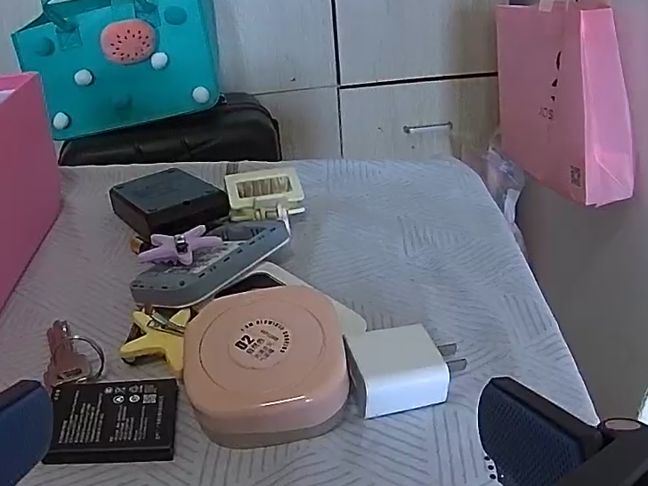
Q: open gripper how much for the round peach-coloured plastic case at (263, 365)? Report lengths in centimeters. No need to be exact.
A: roughly 7 cm
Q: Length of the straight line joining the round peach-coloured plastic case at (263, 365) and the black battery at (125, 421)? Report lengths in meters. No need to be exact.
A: Around 0.07 m.
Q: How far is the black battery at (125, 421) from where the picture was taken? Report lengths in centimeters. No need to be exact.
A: 29 cm or so.
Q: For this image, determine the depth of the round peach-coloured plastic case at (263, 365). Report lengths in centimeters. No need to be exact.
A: 28 cm from the camera.
